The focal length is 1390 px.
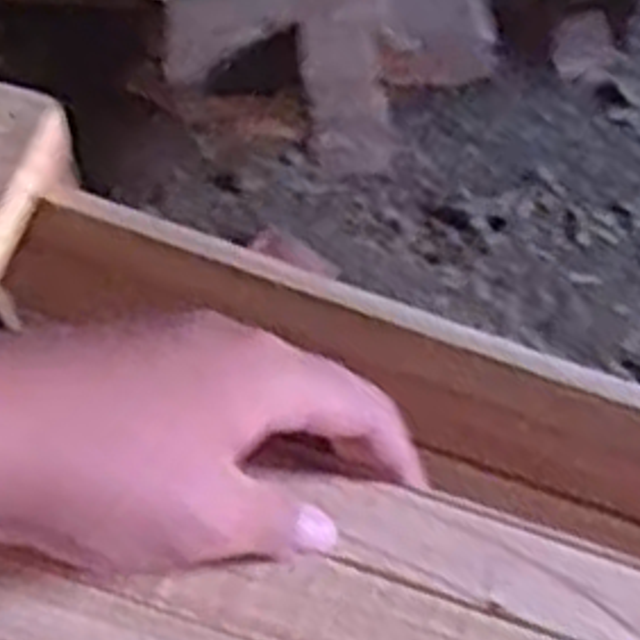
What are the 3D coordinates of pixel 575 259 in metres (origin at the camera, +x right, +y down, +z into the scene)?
(0.164, -0.039, 0.890)

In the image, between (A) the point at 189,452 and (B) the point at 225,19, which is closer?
(A) the point at 189,452

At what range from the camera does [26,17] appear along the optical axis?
1.008m

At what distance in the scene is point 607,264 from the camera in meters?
0.889

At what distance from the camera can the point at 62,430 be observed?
0.351 m

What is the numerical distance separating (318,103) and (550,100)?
17.47 inches

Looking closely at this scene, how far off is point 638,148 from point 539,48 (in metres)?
0.323

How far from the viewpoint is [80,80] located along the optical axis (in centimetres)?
103.3

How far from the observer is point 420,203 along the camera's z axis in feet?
2.955

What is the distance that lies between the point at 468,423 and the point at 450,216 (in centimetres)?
38.0

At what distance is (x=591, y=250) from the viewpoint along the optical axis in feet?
2.929

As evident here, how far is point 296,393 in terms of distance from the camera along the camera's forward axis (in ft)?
1.343

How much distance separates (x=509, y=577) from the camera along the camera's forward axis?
0.446 metres

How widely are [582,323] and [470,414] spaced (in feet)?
1.172

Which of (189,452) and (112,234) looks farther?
(112,234)

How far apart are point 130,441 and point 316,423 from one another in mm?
78

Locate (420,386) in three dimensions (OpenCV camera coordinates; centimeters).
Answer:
(3.9, 2.6, 53.0)

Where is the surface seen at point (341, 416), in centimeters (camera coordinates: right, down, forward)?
(0.7, 3.0, 43.1)

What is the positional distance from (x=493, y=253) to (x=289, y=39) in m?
0.374

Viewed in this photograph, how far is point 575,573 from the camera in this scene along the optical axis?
448 mm
